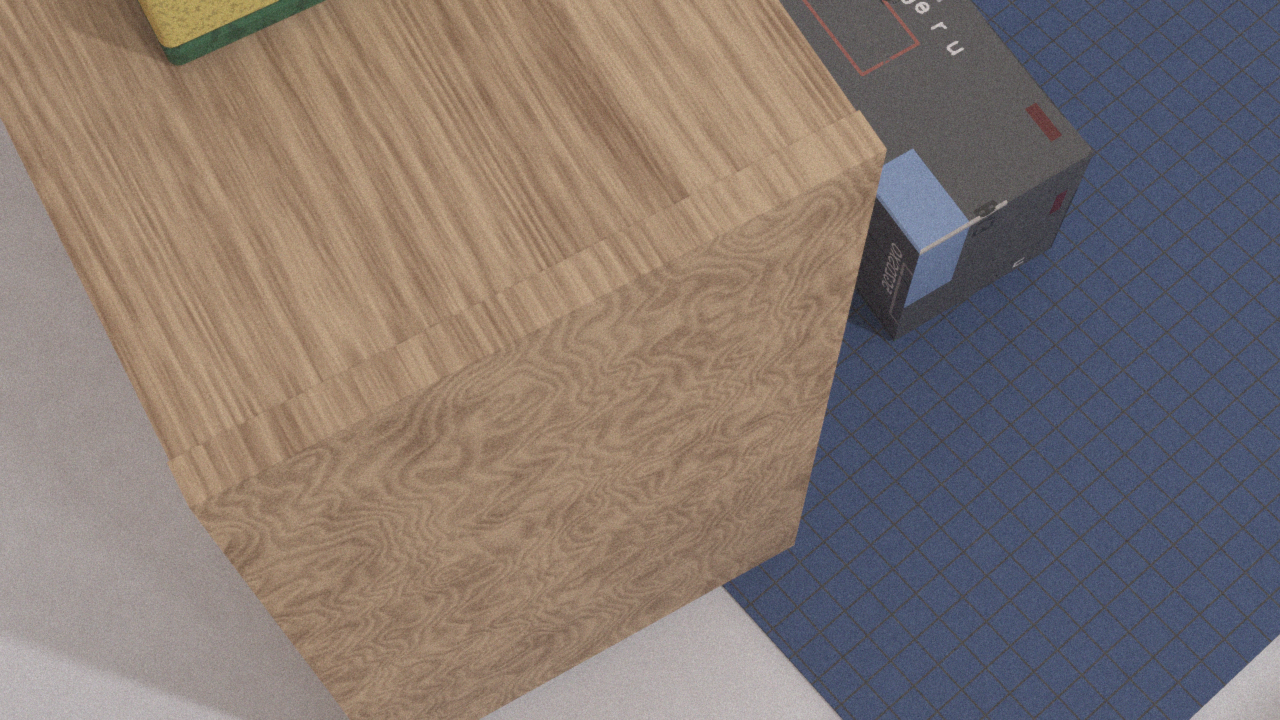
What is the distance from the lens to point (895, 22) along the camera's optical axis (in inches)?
24.79

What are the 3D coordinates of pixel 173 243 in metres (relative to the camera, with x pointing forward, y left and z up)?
(0.372, 0.094, 0.023)

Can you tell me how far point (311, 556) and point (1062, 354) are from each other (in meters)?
0.34

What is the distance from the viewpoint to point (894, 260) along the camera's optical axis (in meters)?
0.62

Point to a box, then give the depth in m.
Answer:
(948, 150), 0.611 m

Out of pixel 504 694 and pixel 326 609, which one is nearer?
pixel 326 609

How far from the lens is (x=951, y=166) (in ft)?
2.00

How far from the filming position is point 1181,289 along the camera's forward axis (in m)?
0.67

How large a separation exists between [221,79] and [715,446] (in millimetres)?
171

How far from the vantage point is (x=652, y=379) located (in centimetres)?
42.2

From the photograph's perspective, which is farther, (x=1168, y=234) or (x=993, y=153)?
(x=1168, y=234)

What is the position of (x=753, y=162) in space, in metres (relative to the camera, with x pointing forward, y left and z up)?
(0.378, -0.023, 0.040)

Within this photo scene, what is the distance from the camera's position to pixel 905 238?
0.60 metres

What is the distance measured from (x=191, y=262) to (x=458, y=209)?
0.178 ft

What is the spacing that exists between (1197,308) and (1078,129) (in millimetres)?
82

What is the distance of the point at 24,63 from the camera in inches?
15.29

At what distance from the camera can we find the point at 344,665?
0.49 meters

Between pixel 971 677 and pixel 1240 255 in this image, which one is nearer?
pixel 971 677
